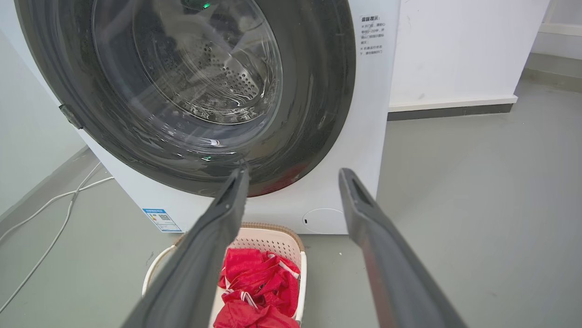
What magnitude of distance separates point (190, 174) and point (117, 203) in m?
0.693

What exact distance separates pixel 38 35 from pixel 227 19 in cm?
28.9

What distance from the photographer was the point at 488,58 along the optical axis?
0.857 metres

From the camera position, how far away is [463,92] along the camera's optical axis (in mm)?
954

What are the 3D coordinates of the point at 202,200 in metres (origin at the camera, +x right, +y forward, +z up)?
(-0.227, 0.585, -0.093)

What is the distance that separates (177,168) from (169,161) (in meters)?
0.022

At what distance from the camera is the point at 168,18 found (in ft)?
1.177

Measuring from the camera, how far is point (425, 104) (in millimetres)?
1012

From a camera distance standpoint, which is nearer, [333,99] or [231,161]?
[333,99]

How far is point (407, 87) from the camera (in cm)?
97.7

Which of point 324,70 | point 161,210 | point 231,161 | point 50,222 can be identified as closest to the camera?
point 324,70

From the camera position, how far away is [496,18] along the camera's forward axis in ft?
2.513

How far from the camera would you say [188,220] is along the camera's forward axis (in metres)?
0.656

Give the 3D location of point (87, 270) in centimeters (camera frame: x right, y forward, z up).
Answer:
(-64.5, 69.9, -33.9)

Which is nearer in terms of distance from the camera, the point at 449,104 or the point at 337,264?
the point at 337,264

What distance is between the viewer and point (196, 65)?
0.412 m

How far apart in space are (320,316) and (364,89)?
485 millimetres

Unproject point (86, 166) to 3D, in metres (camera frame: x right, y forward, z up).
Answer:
(-1.120, 1.219, -0.011)

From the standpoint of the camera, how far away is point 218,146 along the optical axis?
46.4 cm

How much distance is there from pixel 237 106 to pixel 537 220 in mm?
823

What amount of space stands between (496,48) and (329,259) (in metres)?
0.983

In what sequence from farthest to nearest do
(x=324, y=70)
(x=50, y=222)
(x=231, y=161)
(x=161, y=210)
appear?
(x=50, y=222) → (x=161, y=210) → (x=231, y=161) → (x=324, y=70)

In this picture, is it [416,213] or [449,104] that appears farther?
[449,104]
